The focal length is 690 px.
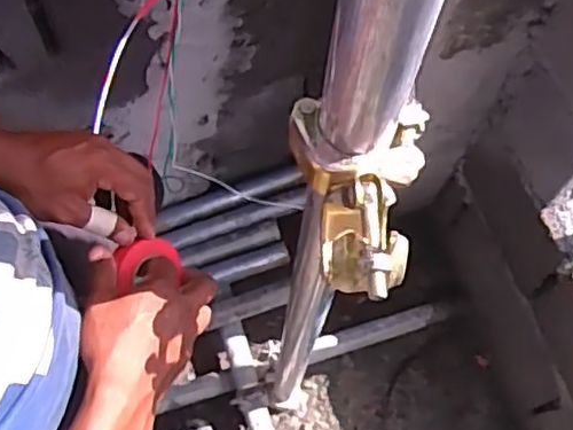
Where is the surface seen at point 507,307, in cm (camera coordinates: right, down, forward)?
(46.4, 19.6, 147.4)

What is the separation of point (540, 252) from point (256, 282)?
1.854 feet

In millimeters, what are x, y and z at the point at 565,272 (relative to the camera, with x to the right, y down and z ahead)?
(464, 96, 1172)

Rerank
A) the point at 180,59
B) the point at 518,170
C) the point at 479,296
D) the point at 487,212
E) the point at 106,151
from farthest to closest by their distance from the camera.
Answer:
the point at 479,296 → the point at 487,212 → the point at 518,170 → the point at 180,59 → the point at 106,151

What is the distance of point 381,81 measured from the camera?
0.35m

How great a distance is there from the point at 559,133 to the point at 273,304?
649mm

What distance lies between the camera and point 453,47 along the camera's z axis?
3.429 ft

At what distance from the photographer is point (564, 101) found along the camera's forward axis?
1.05 m

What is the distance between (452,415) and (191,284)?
1070 mm

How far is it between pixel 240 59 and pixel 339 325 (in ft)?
2.28

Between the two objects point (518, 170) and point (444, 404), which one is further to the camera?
point (444, 404)

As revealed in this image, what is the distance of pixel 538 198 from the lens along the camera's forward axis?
1.20 meters

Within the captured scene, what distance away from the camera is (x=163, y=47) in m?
1.07

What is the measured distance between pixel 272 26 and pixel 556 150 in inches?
19.35

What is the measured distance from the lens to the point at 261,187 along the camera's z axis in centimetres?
150.7

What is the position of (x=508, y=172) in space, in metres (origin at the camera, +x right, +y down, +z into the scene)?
(0.400, -0.077, 1.265)

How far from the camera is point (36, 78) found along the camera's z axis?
1023 mm

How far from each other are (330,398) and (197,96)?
0.72 meters

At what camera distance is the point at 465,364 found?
1.53m

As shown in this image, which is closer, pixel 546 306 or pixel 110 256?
pixel 110 256

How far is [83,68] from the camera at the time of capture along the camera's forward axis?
102.7cm

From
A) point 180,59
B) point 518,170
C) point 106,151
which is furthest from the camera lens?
point 518,170

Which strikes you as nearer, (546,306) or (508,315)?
(546,306)
